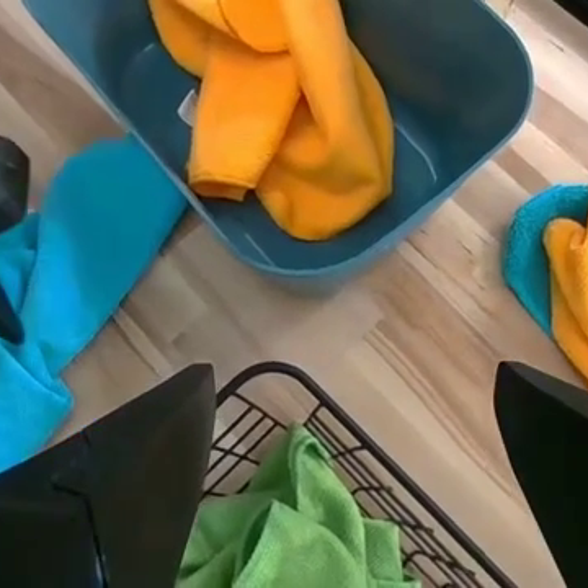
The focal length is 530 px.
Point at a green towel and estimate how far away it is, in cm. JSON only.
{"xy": [281, 536], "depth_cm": 25.6}
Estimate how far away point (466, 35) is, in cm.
30.2
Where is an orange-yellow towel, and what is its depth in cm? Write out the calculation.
Pixel: (293, 124)
Endpoints: (194, 129), (379, 88)
Apparent span = √((379 − 194)² + (129 − 88)²) = 189 px
True span ≈ 13.3 cm
Depth = focal length × true span / apparent span = 530 × 13.3 / 189 = 37.3 cm
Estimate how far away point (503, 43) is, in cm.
28.3
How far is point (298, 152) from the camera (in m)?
0.360
